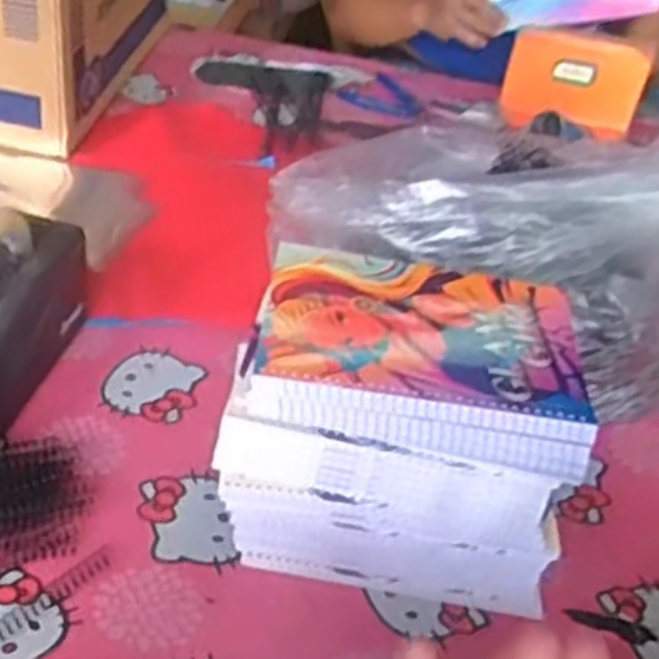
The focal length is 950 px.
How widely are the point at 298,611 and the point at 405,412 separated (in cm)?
15.5

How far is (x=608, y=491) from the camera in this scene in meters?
0.746

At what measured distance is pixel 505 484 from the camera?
57.0 cm

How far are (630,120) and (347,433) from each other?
0.844 m

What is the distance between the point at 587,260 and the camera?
74.3 cm

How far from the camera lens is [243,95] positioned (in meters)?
1.204

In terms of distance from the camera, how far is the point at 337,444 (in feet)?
1.865

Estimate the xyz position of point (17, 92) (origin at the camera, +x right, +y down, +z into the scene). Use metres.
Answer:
(-0.324, -0.246, 0.988)

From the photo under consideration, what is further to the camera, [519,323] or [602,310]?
[602,310]

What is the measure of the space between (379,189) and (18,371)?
0.302 metres

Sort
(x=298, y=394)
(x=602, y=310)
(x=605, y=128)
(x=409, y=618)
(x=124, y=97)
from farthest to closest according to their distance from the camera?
(x=605, y=128)
(x=124, y=97)
(x=602, y=310)
(x=409, y=618)
(x=298, y=394)

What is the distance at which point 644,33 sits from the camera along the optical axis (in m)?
1.287

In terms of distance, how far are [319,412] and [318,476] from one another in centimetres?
4.3

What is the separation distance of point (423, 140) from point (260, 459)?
0.380m

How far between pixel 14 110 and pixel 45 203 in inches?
3.99

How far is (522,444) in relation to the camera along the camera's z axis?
55.9cm

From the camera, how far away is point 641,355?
77.2 centimetres

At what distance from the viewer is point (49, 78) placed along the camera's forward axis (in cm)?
96.7

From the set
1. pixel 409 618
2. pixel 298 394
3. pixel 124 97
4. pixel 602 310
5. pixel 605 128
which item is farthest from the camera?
pixel 605 128

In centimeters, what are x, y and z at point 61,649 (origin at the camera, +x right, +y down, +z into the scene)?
(-16.1, 19.3, 54.8)

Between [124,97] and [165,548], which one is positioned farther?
[124,97]

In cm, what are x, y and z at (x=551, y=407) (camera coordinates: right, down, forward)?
(12.8, 4.6, 56.7)

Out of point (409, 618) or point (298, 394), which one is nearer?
point (298, 394)
